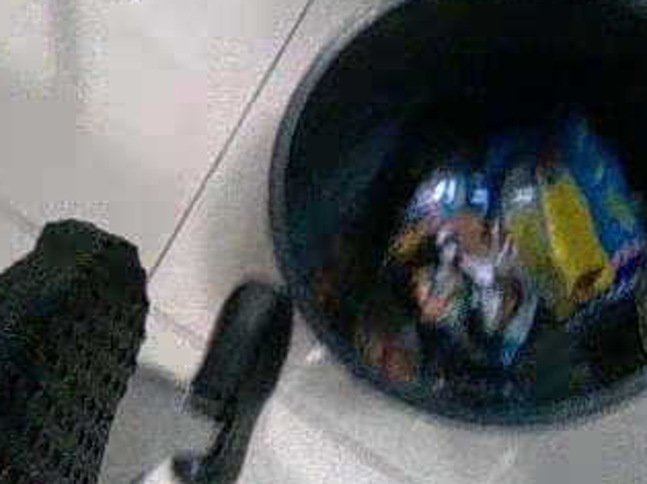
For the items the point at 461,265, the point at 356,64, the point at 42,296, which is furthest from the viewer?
the point at 461,265

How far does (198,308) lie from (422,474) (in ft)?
0.784

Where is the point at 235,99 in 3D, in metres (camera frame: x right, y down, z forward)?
(-0.082, -0.132, 0.762)

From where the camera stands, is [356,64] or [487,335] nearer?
[356,64]

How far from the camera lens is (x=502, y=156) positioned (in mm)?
642

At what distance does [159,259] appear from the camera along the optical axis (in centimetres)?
76.2

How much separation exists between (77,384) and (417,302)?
57.4cm

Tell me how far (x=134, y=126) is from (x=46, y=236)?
0.713 metres

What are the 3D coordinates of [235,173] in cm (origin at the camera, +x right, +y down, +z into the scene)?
(-8.0, -6.3, 75.2)

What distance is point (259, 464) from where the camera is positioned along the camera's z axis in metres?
0.707

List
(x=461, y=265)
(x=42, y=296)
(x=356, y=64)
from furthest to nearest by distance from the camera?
1. (x=461, y=265)
2. (x=356, y=64)
3. (x=42, y=296)

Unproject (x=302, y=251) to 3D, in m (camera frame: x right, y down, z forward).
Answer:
(-0.012, 0.005, 0.498)

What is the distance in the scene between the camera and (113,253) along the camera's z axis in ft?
0.317

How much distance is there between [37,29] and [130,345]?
81.5 centimetres

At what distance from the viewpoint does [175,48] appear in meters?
0.787

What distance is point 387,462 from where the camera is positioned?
0.680 m

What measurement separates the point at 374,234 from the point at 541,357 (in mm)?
159

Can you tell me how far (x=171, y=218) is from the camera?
2.506 ft

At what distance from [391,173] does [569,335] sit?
18.4 centimetres

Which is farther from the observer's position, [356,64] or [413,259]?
[413,259]

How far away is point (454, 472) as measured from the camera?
66.5cm

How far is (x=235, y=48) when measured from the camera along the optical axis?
2.521 ft

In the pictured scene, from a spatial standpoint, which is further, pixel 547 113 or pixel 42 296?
pixel 547 113
